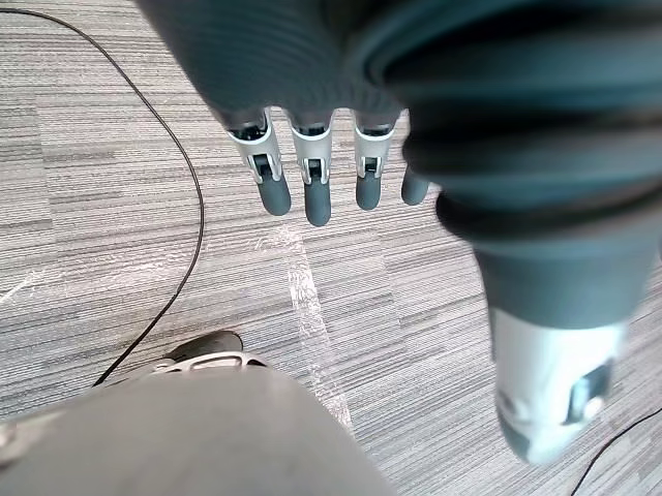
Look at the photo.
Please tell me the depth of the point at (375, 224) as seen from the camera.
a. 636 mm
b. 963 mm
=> a
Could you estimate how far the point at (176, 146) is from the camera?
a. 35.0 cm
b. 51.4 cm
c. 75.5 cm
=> b
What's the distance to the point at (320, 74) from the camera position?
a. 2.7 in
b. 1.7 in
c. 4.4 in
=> a
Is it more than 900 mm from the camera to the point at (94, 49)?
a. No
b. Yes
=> a
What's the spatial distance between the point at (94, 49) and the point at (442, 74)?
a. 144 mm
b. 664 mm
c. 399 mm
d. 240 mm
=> b
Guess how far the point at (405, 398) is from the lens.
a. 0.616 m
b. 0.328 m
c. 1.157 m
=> a
